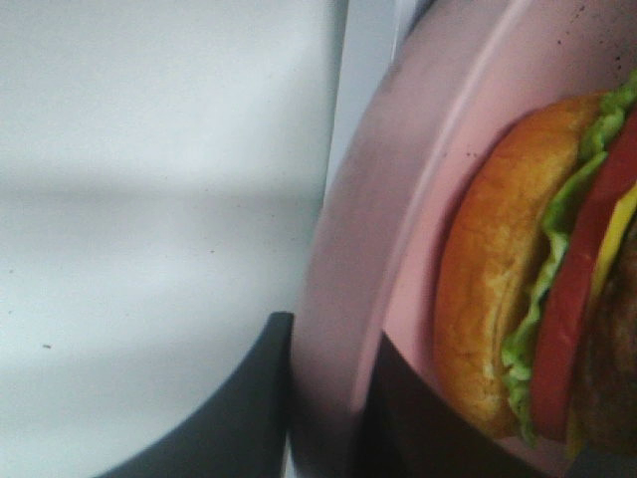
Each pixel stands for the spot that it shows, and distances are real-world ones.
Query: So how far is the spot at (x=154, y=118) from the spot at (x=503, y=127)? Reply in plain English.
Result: From the spot at (x=154, y=118) to the spot at (x=503, y=127) it is 11 centimetres.
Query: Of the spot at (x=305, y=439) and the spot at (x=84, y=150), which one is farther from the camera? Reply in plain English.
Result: Measured from the camera, the farther of the spot at (x=84, y=150) and the spot at (x=305, y=439) is the spot at (x=84, y=150).
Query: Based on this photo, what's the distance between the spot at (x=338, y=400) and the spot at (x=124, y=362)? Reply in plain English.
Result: The spot at (x=338, y=400) and the spot at (x=124, y=362) sit about 13 centimetres from each other.
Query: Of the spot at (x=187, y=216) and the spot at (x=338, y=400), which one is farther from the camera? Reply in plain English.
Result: Checking the spot at (x=338, y=400) against the spot at (x=187, y=216), the farther from the camera turns out to be the spot at (x=187, y=216).
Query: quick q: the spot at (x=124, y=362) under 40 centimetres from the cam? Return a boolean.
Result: True
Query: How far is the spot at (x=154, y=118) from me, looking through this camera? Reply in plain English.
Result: In this image, the depth of the spot at (x=154, y=118) is roughly 17 centimetres.
